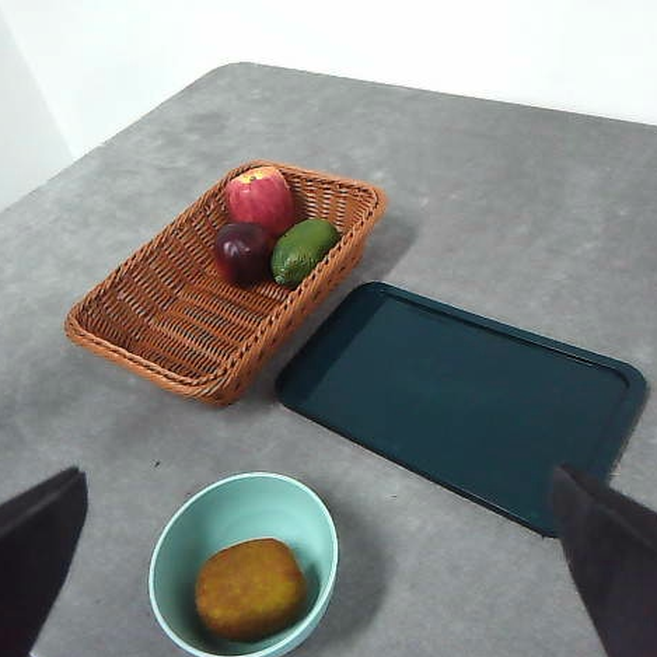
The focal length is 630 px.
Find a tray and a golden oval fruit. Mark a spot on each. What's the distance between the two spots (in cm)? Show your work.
Tray: at (461, 399), depth ≈ 50.8 cm
Golden oval fruit: at (248, 590), depth ≈ 39.2 cm
Gap across the image ≈ 19.0 cm
Depth gap = 50.8 - 39.2 = 11.6 cm
Straight-line distance = √(gap across the image² + depth gap²) = √(19.0² + 11.6²) = 22.3 cm
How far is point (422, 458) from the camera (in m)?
0.478
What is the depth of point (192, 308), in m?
0.630
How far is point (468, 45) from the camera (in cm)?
80.3
